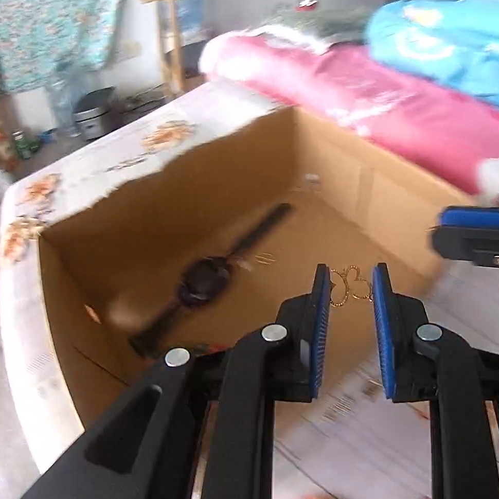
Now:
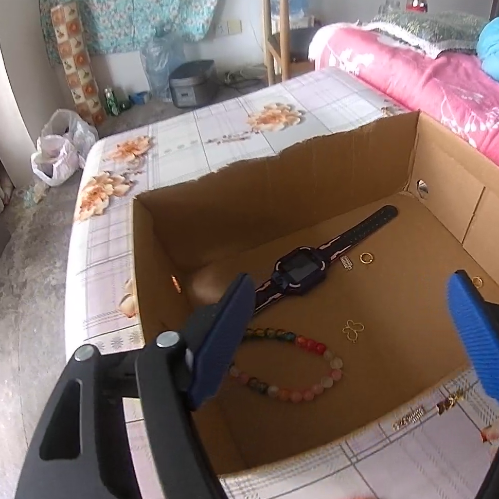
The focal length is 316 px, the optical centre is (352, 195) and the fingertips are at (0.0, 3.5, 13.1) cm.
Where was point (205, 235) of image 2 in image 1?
[109, 261]
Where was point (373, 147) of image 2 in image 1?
[256, 148]
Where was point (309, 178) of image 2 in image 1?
[199, 188]
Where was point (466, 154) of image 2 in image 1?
[350, 140]
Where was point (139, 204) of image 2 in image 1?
[43, 240]
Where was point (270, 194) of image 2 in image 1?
[161, 209]
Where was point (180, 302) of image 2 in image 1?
[98, 331]
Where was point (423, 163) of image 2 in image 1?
[309, 156]
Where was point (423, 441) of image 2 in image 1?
[360, 430]
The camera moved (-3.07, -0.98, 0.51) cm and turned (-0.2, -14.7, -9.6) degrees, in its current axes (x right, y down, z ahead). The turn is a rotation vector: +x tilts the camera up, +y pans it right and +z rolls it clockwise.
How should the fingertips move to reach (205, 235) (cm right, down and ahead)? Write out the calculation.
In image 1: (109, 261)
Lens distortion: too large to triangulate
Estimated depth ≈ 28.1 cm
Right of the camera ≈ -14.2 cm
Down from the camera ≈ 3.8 cm
From the fingertips = (right, down, depth) − fingertips = (-14.2, 3.8, 28.1) − (0.0, 3.5, 13.1) = (-14.2, 0.3, 15.0) cm
Would closing now pinch that exact spot? no
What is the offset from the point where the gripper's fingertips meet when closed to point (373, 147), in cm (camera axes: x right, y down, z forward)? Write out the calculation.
In image 1: (256, 148)
Lens distortion: too large to triangulate
Estimated depth ≈ 33.0 cm
Right of the camera = (x − centre x) × depth / focal length = (373 − 352) × 33.0 / 316 = 2.2 cm
Down from the camera = (y − centre y) × depth / focal length = (147 − 195) × 33.0 / 316 = -5.0 cm
From the fingertips = (right, down, depth) − fingertips = (2.2, -5.0, 33.0) − (0.0, 3.5, 13.1) = (2.2, -8.5, 19.9) cm
Would closing now pinch that exact spot? no
